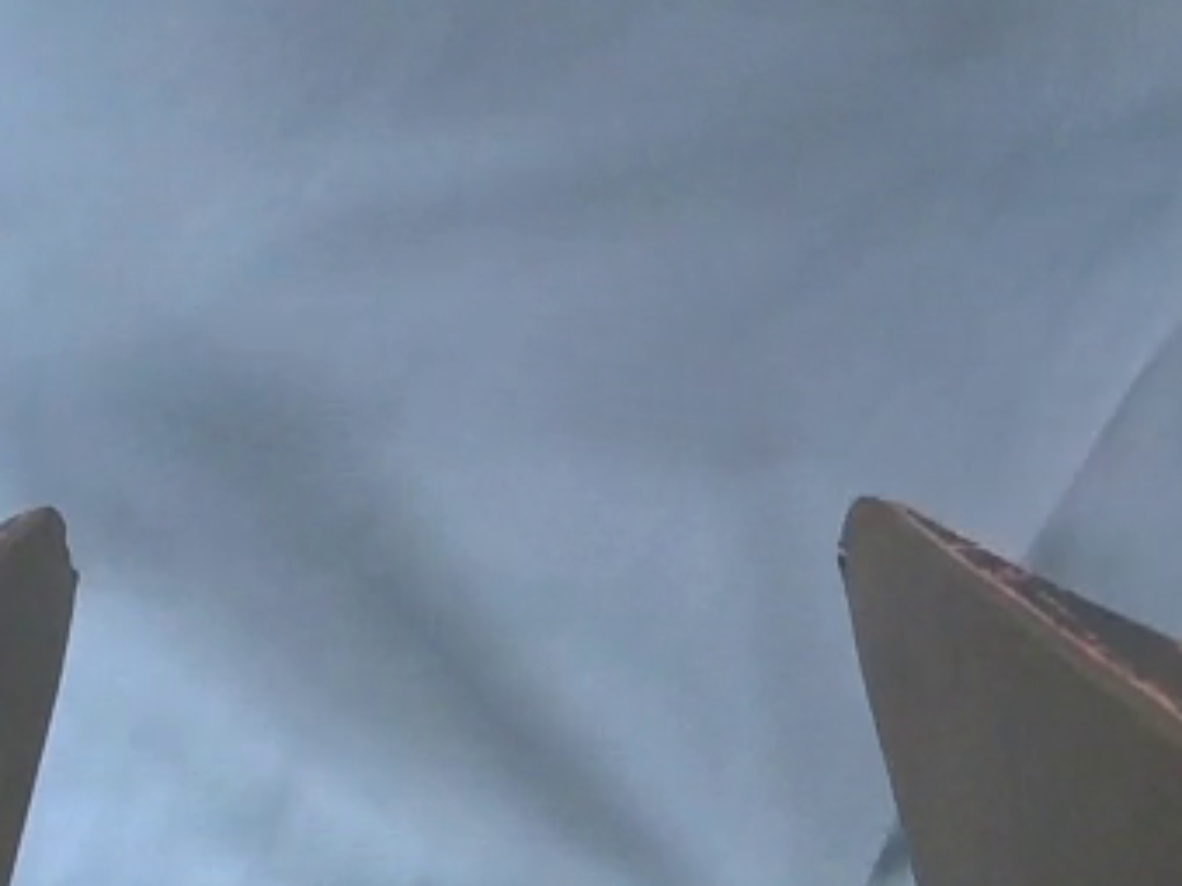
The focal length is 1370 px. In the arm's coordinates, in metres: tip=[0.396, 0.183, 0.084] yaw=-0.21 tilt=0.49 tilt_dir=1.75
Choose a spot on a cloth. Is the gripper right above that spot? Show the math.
Cloth: pixel (443, 81)
Going straight down, the gripper lands at: (544, 286)
Gap right in the image ≈ -0.016 m
Gap up in the image ≈ 0.031 m
Image right, in the arm's axes = (cos(yaw), sin(yaw)) = (cos(-0.21), sin(-0.21)) = (0.978, -0.208)
Image up, in the arm's axes = (-sin(yaw), cos(yaw)) = (0.208, 0.978)
Move = gap right × image right + gap up × image up = -0.016 × (0.978, -0.208) + 0.031 × (0.208, 0.978) = (-0.009, 0.034) m
Goal = tip + move = (0.396, 0.183) + (-0.009, 0.034) = (0.387, 0.217) m
Length of the move = √((-0.009)² + 0.034²) = 0.035 m
Lined up (within 0.02 m)? 0.035 ≥ 0.02, so no
